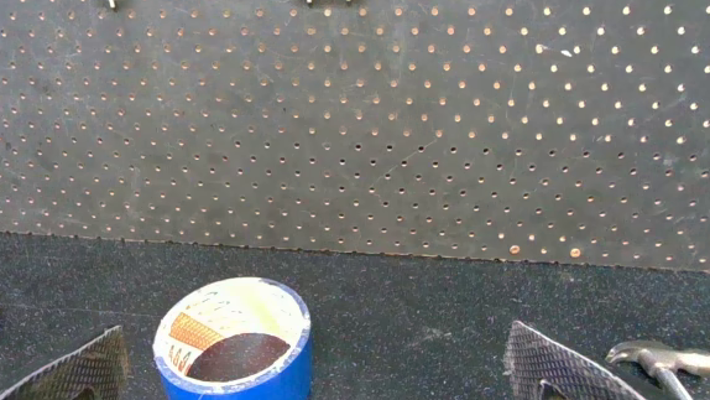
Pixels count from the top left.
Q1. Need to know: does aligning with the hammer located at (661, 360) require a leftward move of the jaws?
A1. No.

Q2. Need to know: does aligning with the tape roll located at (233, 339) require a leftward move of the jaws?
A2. Yes.

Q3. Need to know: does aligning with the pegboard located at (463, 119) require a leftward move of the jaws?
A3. No.

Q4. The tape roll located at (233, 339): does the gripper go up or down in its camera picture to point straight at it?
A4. down

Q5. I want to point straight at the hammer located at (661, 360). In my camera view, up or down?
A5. down

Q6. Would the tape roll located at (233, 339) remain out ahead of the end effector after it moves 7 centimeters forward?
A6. Yes.

